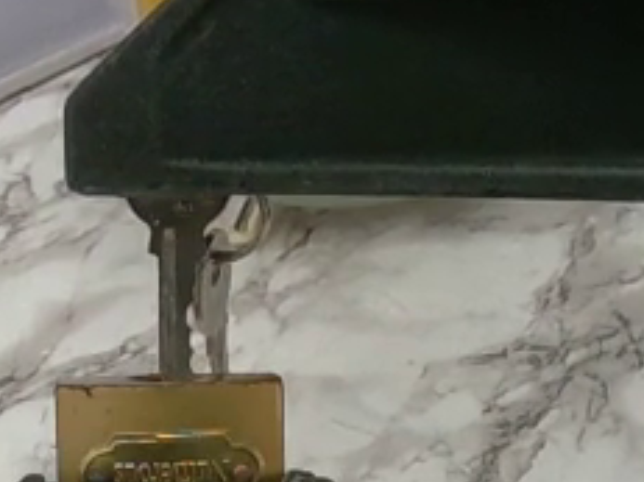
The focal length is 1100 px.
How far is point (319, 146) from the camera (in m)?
0.133
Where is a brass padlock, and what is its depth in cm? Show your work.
Location: (168, 463)
Edges: (60, 480), (283, 475)
Apparent size = sqrt((283 - 60)^2 + (480 - 475)^2) = 223 px
True size ≈ 2.8 cm
Distance = focal length * true size / apparent size = 1100 * 2.8 / 223 = 13.8 cm
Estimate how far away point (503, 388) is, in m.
0.441
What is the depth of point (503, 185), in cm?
12.6
